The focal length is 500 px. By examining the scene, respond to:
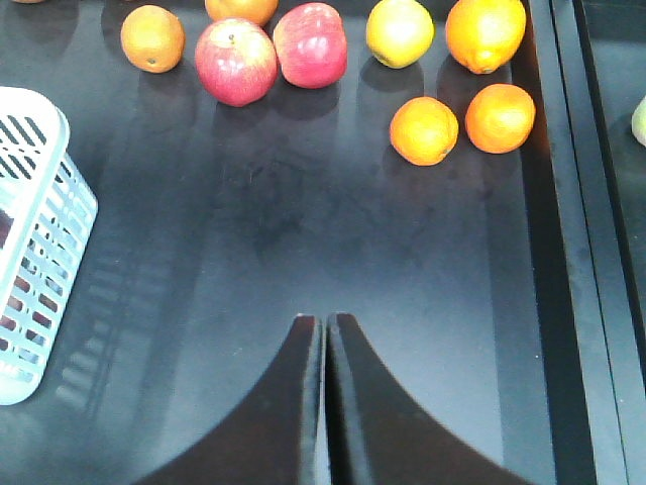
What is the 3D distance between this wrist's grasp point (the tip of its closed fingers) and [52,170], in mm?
387

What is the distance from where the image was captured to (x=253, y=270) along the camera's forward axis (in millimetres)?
526

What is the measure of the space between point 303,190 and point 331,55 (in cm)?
15.7

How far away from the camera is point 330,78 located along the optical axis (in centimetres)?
58.9

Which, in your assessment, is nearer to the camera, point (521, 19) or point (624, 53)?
point (521, 19)

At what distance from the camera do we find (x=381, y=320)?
50.4cm

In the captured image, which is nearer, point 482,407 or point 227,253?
point 482,407

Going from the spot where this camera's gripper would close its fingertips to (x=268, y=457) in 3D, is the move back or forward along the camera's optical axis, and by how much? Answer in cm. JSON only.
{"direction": "back", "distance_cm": 5.7}

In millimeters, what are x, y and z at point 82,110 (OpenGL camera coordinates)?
(-299, 143, -615)

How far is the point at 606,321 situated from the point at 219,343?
0.354 meters

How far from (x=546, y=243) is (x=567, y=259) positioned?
0.045 metres

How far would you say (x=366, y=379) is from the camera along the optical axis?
0.284 ft

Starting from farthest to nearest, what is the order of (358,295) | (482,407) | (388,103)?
(388,103)
(358,295)
(482,407)

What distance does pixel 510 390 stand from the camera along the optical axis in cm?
47.5

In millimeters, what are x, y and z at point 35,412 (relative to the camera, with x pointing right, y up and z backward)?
(-267, -170, -461)

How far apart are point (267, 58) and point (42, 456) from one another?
17.82 inches

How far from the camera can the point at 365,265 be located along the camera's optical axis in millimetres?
529

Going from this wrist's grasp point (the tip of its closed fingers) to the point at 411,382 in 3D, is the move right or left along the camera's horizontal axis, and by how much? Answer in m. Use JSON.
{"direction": "right", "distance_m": 0.080}

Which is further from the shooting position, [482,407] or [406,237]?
[406,237]

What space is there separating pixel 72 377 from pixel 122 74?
0.376 meters

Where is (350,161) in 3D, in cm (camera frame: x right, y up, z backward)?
(2.8, 7.7, -58.5)

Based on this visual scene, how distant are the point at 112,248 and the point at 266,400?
504 mm

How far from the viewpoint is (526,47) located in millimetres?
599

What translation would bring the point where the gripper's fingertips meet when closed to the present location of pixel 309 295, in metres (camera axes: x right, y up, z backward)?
(-0.018, -0.041, -0.394)

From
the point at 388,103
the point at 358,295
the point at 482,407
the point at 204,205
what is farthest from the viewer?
the point at 388,103

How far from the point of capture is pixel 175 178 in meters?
0.572

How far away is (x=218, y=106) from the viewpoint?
0.617 m
